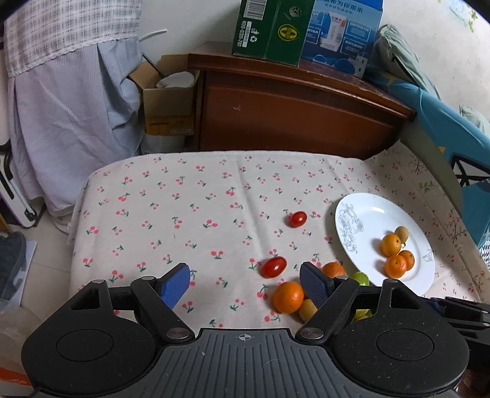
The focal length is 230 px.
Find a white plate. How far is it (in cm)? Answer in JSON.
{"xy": [364, 217], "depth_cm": 34.2}
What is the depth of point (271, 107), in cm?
39.5
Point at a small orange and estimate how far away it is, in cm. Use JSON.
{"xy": [288, 296], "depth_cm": 20.9}
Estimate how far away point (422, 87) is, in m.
0.390
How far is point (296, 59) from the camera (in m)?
0.318
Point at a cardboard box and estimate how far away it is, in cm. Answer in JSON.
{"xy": [271, 29], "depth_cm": 28.1}
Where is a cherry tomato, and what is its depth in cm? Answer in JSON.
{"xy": [274, 265], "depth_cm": 24.1}
